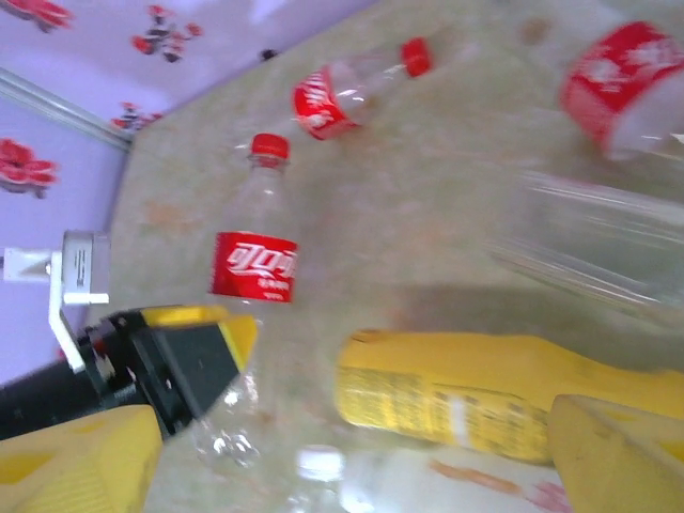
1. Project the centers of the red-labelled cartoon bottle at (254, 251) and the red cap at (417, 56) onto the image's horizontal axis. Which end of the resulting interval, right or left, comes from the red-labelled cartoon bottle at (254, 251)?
Left
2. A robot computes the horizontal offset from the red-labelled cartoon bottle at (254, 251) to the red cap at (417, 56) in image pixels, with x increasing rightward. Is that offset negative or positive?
Positive
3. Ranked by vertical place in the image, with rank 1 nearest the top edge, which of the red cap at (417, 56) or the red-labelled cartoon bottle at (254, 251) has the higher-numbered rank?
The red-labelled cartoon bottle
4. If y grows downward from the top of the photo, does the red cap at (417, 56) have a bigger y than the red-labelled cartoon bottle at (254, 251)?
No
